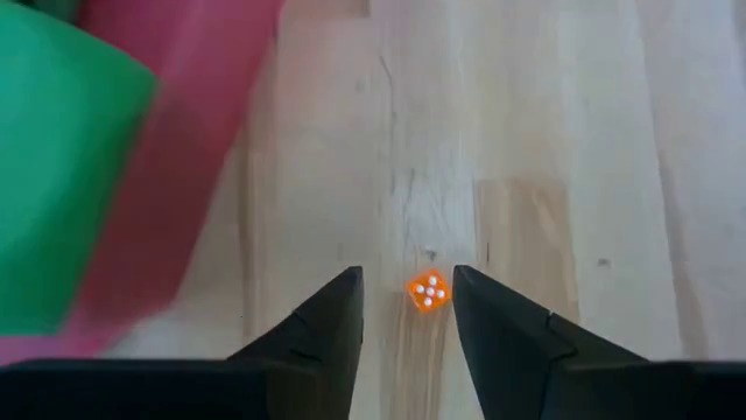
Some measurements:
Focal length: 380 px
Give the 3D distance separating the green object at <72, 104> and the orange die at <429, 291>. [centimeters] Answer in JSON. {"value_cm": 13.1}
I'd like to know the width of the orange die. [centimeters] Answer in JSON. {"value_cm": 1.6}
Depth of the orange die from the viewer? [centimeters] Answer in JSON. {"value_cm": 15.9}
